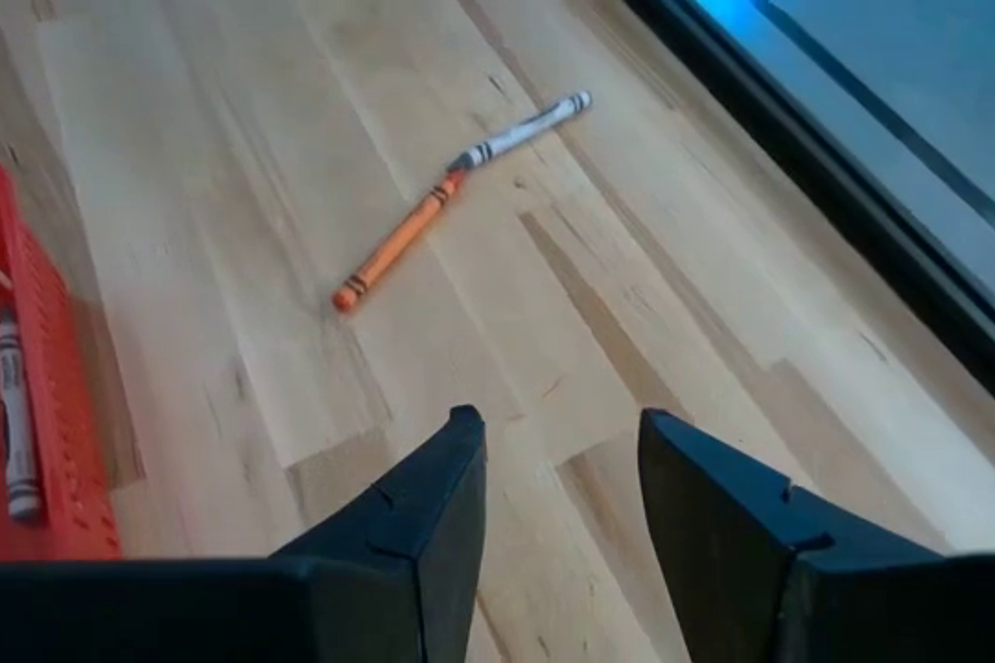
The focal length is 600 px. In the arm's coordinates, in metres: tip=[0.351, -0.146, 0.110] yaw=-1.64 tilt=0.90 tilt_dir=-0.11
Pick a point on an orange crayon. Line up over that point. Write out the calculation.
Orange crayon: pixel (362, 282)
Going straight down, the gripper lands at: (526, 555)
Gap right in the image ~ -0.071 m
Gap up in the image ~ 0.107 m
Image right, in the arm's axes = (cos(yaw), sin(yaw)) = (cos(-1.64), sin(-1.64)) = (-0.069, -0.998)
Image up, in the arm's axes = (-sin(yaw), cos(yaw)) = (0.998, -0.069)
Move = gap right * image right + gap up * image up = -0.071 * (-0.069, -0.998) + 0.107 * (0.998, -0.069) = (0.112, 0.063) m
New position = tip + move = (0.351, -0.146) + (0.112, 0.063) = (0.463, -0.083) m
Length of the move = sqrt(0.112**2 + 0.063**2) = 0.129 m
Already lined up (within 0.02 m)? 0.129 >= 0.02, so no
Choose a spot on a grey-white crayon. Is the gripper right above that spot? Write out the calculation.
Grey-white crayon: pixel (570, 107)
Going straight down, the gripper lands at: (526, 555)
Gap right in the image ~ 0.024 m
Gap up in the image ~ 0.223 m
Image right, in the arm's axes = (cos(yaw), sin(yaw)) = (cos(-1.64), sin(-1.64)) = (-0.069, -0.998)
Image up, in the arm's axes = (-sin(yaw), cos(yaw)) = (0.998, -0.069)
Move = gap right * image right + gap up * image up = 0.024 * (-0.069, -0.998) + 0.223 * (0.998, -0.069) = (0.221, -0.039) m
New position = tip + move = (0.351, -0.146) + (0.221, -0.039) = (0.572, -0.185) m
Length of the move = sqrt(0.221**2 + (-0.039)**2) = 0.224 m
Lined up (within 0.02 m)? 0.224 >= 0.02, so no
